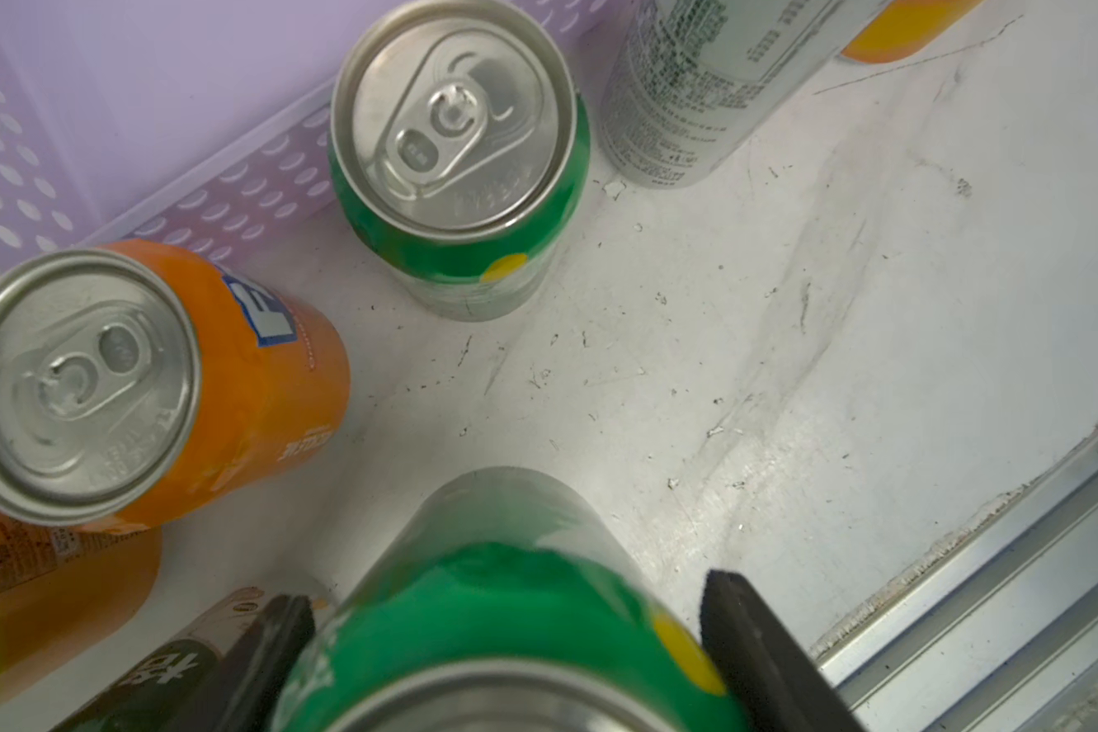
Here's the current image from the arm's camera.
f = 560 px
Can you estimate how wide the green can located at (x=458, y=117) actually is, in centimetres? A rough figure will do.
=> 6
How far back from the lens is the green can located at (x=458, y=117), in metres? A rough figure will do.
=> 0.12
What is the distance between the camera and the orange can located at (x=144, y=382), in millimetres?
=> 115
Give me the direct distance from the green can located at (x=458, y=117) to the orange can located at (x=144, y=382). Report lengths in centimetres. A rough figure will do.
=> 8
